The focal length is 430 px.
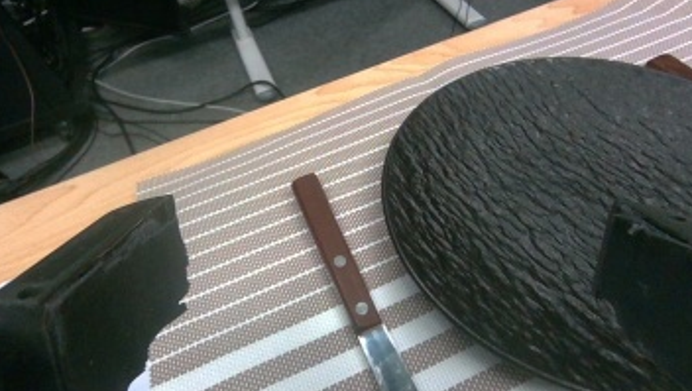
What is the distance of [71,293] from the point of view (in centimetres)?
6.0

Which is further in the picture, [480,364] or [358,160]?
[358,160]

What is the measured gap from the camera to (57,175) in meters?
1.254

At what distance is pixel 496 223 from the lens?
8.54 inches

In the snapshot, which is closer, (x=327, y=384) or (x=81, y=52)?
(x=327, y=384)

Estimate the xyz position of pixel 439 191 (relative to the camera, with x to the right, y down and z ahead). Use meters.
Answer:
(0.050, -0.002, 0.228)

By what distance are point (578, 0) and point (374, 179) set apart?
10.99 inches

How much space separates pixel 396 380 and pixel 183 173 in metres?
0.195

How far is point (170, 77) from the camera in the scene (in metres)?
1.551

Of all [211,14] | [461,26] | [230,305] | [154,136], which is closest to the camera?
[230,305]

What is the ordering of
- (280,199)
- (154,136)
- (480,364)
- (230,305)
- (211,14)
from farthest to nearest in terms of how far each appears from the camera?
1. (211,14)
2. (154,136)
3. (280,199)
4. (230,305)
5. (480,364)

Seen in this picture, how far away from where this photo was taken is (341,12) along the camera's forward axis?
171.0 cm

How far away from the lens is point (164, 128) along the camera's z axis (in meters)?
1.374

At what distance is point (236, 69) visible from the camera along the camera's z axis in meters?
1.531

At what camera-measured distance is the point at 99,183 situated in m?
0.312

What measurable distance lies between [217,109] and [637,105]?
1320mm

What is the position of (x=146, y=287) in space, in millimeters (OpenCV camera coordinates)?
(-36, 17, 77)

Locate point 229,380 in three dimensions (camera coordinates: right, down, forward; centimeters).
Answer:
(-5.3, 8.5, 19.4)

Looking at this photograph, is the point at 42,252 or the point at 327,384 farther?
the point at 42,252

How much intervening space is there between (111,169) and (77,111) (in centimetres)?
120.5

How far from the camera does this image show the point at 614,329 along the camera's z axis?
0.177 meters

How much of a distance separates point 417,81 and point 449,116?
0.074m

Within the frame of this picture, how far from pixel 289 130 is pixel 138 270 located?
23.8 cm
